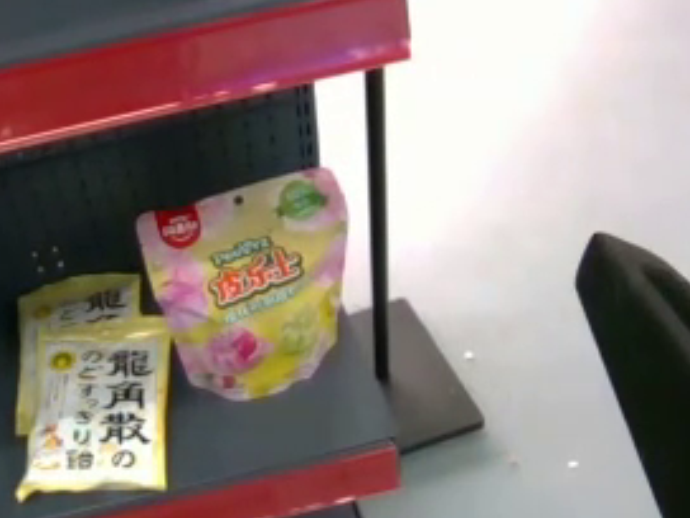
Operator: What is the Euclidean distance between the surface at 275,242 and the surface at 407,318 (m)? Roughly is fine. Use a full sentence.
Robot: The distance from the surface at 275,242 to the surface at 407,318 is 0.9 meters.
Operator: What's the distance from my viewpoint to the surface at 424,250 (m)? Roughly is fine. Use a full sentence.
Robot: The distance between the camera and the surface at 424,250 comes out to 1.7 meters.
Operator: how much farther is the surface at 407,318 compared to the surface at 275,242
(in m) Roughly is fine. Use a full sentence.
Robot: The depth gap between the surface at 275,242 and the farther surface at 407,318 is 0.8 meters.
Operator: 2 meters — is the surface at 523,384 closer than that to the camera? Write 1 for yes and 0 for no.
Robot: 1
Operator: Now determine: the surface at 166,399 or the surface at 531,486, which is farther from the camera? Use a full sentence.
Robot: Comparing how far the surface at 166,399 and the surface at 531,486 are from the camera, the farther is the surface at 531,486.
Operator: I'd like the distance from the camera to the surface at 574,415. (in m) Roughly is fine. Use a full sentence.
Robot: Measured from the camera, the surface at 574,415 is 1.4 meters away.
